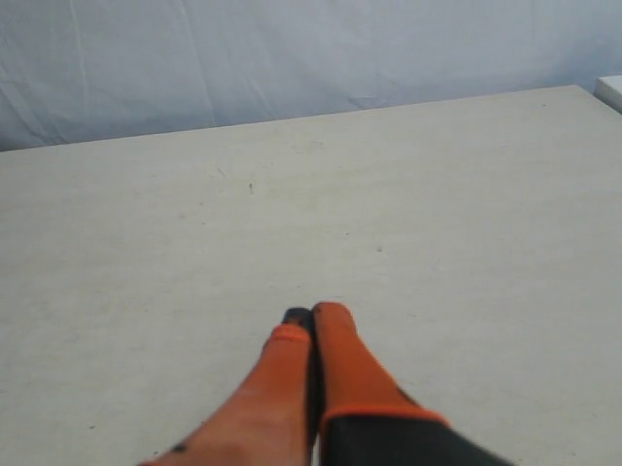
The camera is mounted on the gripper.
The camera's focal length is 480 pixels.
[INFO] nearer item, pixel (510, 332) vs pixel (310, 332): pixel (310, 332)
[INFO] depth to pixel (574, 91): 673 mm
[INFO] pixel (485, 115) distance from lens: 633 mm
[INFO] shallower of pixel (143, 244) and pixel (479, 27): pixel (143, 244)
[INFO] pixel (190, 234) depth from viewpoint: 472 mm
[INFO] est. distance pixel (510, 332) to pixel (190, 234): 297 mm
